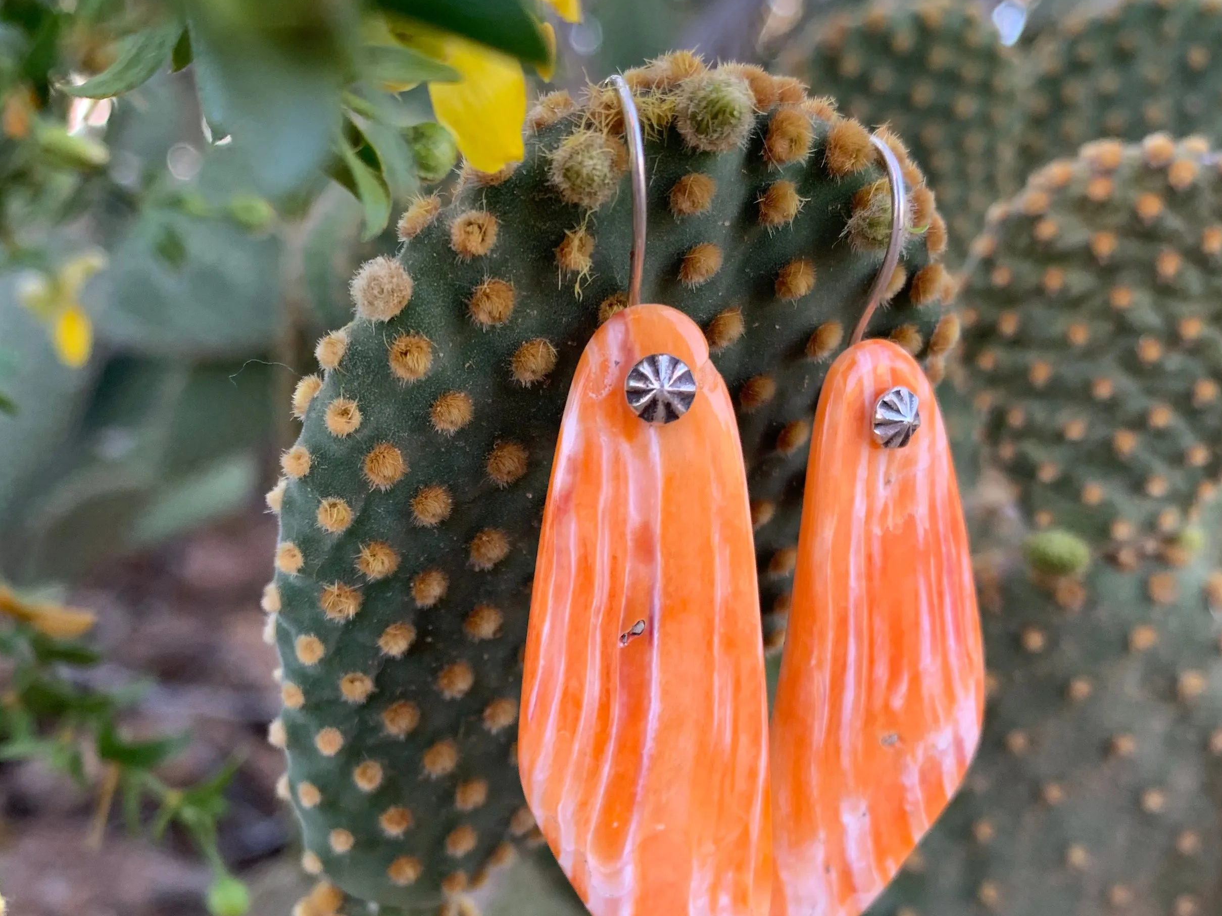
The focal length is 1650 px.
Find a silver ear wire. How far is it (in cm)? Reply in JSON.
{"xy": [638, 185], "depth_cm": 10.2}
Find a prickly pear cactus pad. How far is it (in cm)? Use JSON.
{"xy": [491, 433], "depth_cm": 11.4}
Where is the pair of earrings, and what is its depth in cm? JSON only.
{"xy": [689, 649], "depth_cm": 10.7}
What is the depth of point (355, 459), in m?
0.110
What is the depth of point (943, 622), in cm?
12.1
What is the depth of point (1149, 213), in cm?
16.5
